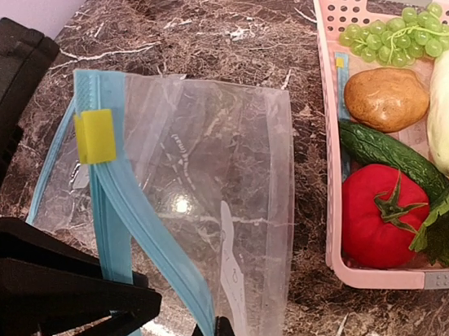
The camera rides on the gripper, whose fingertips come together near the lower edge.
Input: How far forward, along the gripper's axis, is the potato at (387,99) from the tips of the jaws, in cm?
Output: 15.6
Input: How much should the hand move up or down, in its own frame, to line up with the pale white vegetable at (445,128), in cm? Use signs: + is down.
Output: -5.8
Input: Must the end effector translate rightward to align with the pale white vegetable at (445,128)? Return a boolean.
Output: True
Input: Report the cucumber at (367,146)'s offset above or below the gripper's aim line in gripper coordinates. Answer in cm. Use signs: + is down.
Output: -2.7
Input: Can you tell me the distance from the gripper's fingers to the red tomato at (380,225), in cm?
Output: 13.7
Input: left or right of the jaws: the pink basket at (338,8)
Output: right
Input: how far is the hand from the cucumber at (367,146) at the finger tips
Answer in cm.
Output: 20.2
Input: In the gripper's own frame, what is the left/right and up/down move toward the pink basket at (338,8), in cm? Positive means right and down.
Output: (14.0, -16.2)
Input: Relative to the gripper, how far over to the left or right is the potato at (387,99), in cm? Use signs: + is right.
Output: 15.2
